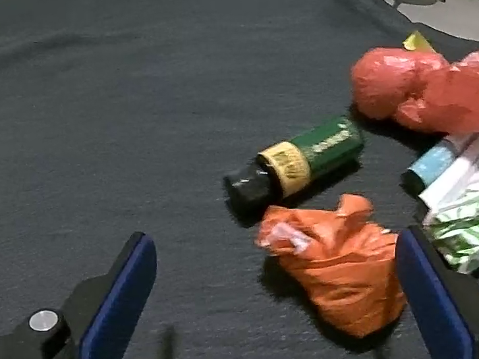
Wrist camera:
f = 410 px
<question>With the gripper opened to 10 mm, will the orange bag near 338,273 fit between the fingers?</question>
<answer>Nope</answer>
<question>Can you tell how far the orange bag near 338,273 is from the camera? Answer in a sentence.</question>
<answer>The depth of the orange bag near 338,273 is 124 mm.</answer>
